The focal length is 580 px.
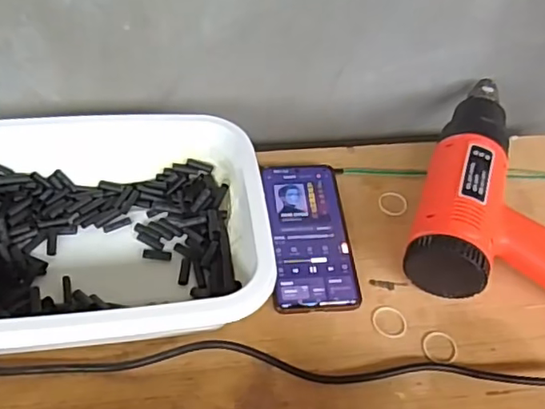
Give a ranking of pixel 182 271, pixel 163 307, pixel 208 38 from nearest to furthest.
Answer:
pixel 163 307
pixel 182 271
pixel 208 38

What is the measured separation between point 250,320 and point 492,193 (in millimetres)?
245

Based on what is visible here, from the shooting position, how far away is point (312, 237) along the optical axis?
1.786 feet

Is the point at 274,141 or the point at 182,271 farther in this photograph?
the point at 274,141

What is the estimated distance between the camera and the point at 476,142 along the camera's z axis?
0.55 meters

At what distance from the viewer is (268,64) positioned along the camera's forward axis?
611 millimetres

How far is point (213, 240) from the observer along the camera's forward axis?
0.51 metres

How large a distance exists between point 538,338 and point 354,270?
0.17 m

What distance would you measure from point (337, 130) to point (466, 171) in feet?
0.67

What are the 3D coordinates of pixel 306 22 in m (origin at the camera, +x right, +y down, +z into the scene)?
(0.035, -0.186, 0.587)

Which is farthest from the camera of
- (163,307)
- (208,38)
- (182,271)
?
(208,38)

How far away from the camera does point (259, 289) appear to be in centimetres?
42.5

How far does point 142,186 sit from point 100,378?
0.18 metres

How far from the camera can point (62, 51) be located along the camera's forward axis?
56.9cm

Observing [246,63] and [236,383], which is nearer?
[236,383]

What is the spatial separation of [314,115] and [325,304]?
25.9 cm

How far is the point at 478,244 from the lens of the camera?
0.48 m

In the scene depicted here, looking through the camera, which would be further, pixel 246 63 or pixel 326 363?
pixel 246 63

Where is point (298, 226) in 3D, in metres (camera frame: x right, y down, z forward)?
(0.024, 0.021, 0.552)

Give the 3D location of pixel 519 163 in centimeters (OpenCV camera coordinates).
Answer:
(27.4, -4.5, 64.1)

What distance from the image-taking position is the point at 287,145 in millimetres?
687

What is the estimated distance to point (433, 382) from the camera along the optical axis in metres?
0.47
